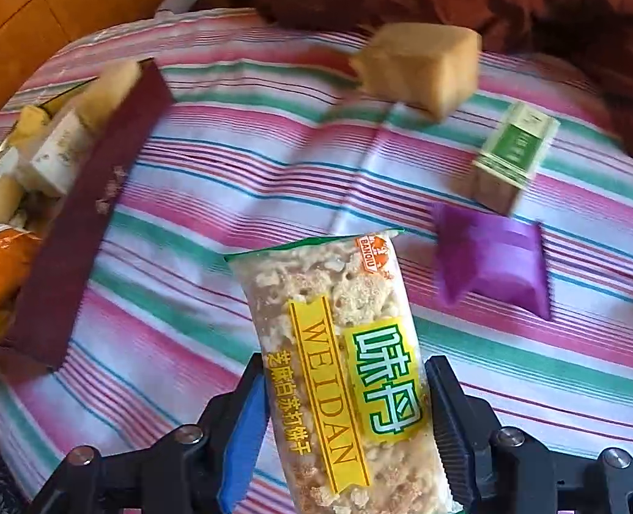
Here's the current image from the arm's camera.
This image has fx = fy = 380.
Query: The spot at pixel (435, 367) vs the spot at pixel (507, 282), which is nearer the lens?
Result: The closer one is the spot at pixel (435, 367).
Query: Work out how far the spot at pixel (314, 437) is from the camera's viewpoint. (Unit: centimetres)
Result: Roughly 10.0 centimetres.
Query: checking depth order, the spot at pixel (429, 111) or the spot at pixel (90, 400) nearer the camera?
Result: The spot at pixel (90, 400), it seems.
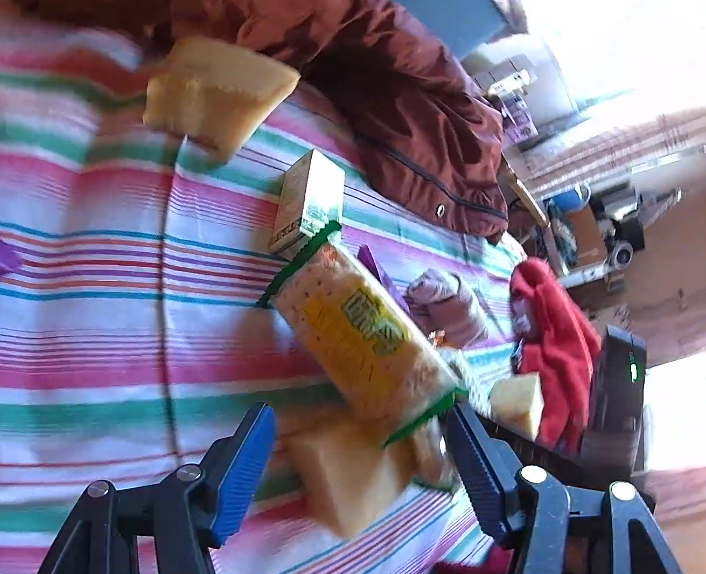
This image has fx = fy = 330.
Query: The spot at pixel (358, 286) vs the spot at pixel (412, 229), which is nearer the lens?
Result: The closer one is the spot at pixel (358, 286).
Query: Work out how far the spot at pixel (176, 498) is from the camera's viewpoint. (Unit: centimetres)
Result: Roughly 5.8 centimetres.
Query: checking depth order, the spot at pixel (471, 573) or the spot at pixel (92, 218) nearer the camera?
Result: The spot at pixel (92, 218), it seems.
